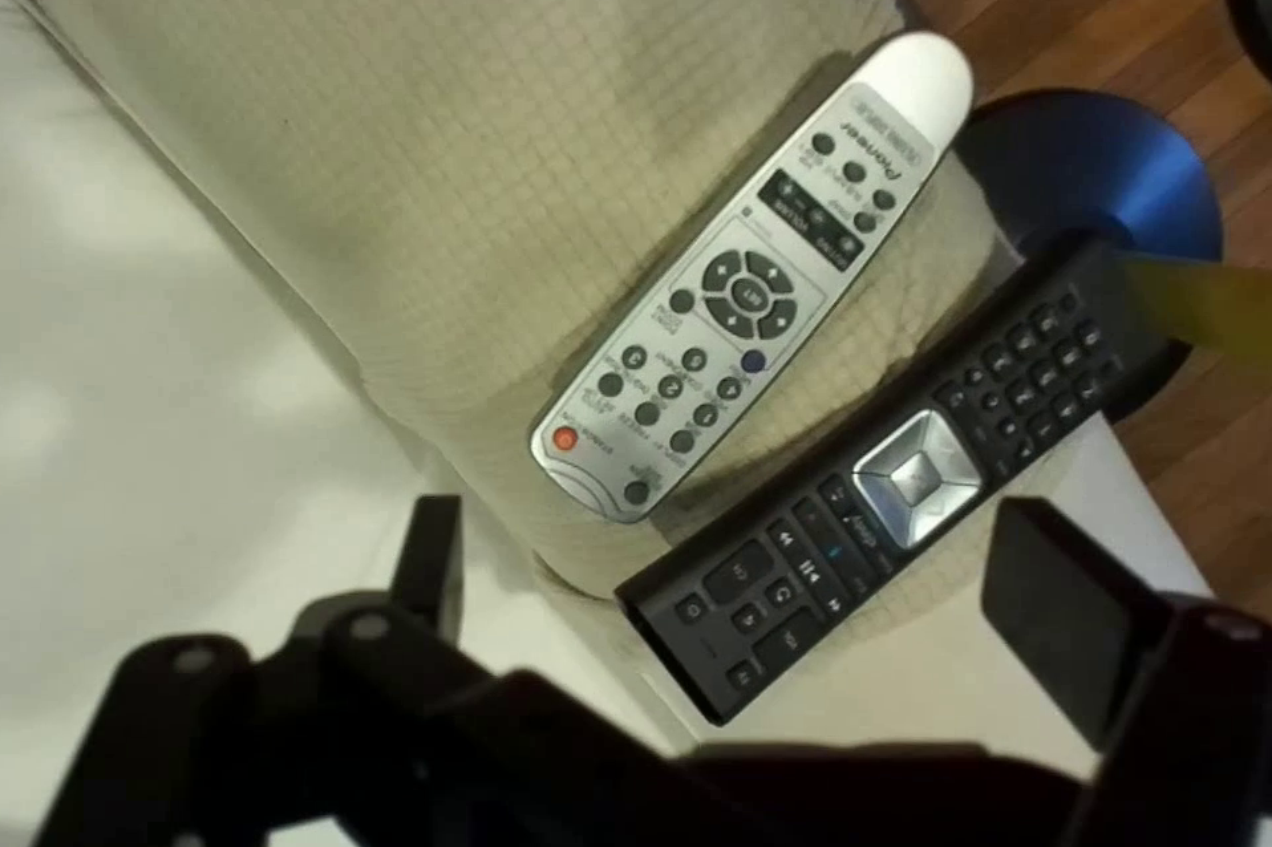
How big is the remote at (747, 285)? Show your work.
Actual size ~ 16.5 cm
Edges: (568, 492), (954, 46)
Size in the image = sqrt((954 - 568)**2 + (492 - 46)**2) = 590 px
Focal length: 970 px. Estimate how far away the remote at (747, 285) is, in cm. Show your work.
Depth = focal length * actual size / size in the image = 970 * 16.5 / 590 = 27.1 cm
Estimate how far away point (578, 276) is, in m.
0.297
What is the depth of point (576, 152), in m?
0.284
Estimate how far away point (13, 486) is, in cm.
49.1
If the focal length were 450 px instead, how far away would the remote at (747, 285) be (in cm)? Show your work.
Depth = focal length * actual size / size in the image = 450 * 16.5 / 590 = 12.6 cm
